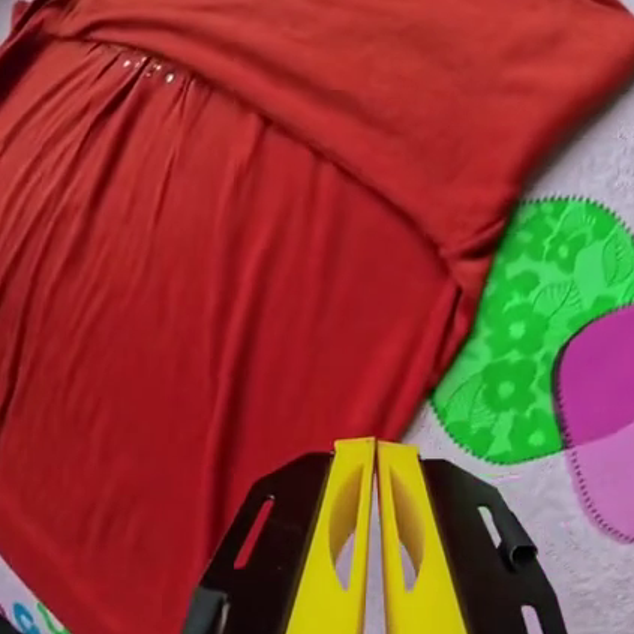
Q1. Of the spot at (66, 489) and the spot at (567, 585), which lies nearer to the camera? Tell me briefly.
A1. The spot at (567, 585), by the look of it.

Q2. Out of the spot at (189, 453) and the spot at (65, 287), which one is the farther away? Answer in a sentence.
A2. The spot at (65, 287) sits farther back.

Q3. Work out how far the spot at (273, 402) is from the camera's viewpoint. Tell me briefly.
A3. Roughly 0.213m.

